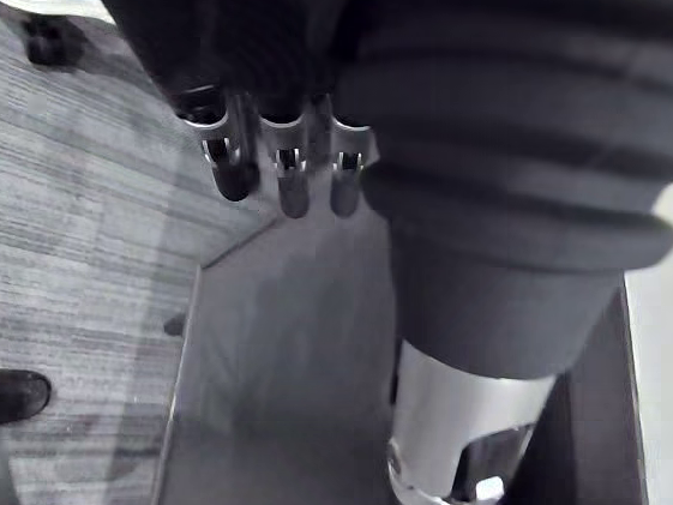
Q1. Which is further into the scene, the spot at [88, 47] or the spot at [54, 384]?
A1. The spot at [88, 47]

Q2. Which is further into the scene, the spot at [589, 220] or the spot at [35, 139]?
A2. The spot at [35, 139]

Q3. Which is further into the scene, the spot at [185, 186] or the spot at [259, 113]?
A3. The spot at [185, 186]

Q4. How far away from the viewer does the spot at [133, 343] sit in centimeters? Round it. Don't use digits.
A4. Fifty-eight centimetres

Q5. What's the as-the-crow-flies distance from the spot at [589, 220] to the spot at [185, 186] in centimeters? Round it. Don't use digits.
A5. Sixty-nine centimetres

